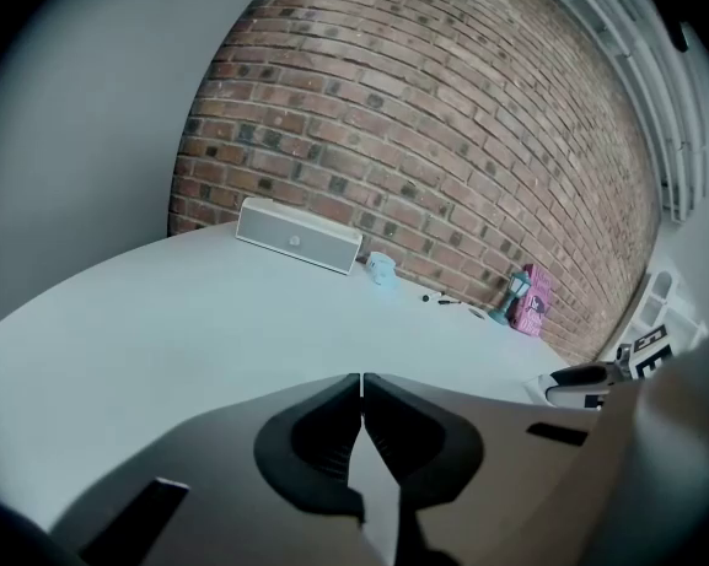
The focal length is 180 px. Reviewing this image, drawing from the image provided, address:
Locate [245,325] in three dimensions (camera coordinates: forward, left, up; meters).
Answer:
(0.166, 0.108, -0.042)

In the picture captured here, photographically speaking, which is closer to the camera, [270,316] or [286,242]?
[270,316]

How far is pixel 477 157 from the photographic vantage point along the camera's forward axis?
1.289ft

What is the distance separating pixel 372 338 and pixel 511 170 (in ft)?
2.056

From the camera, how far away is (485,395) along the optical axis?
190 mm

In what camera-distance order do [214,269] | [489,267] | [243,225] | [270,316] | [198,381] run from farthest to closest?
[489,267]
[243,225]
[214,269]
[270,316]
[198,381]

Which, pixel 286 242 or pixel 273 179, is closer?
pixel 286 242

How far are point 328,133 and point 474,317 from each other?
607mm

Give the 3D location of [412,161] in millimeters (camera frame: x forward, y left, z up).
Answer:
(404, -142, 304)

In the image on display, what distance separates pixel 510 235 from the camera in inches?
18.98

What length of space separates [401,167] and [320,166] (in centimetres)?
19.8

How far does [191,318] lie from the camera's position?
14.2 cm

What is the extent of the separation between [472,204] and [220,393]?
2.046 feet

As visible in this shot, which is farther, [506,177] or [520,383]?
[506,177]

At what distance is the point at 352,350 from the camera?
19.4 cm

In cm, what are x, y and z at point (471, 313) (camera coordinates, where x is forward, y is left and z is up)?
(47.3, -33.3, -8.7)

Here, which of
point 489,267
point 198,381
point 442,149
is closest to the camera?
point 198,381

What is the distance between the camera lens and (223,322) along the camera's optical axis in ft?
0.515

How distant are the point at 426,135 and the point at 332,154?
241 mm

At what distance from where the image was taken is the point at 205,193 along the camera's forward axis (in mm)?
407

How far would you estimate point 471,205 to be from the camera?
1.469 ft

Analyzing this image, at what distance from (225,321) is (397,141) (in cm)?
50.0

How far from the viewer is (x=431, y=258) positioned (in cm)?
51.0
